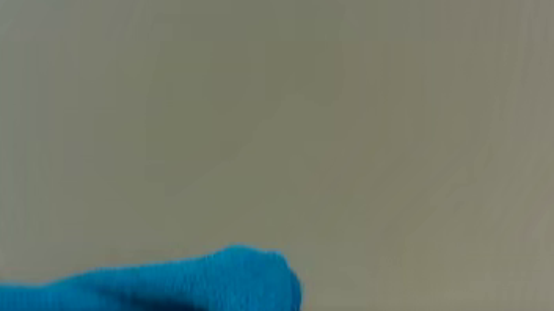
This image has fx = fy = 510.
Which is the more distant of the spot at pixel <242, 234> and the spot at pixel <22, 35>?
=> the spot at pixel <242, 234>
So how far away from us is the spot at pixel <339, 96> in this picture in centimetres? Roughly is fine.
=> 25cm
Please determine how far apart the spot at pixel <69, 179> and the spot at pixel <242, 234> are. Answer in centimetres. Roughly is fine.
=> 11cm
Is it more than 51cm from the camera to the spot at pixel <507, 214>? True or false?
=> false
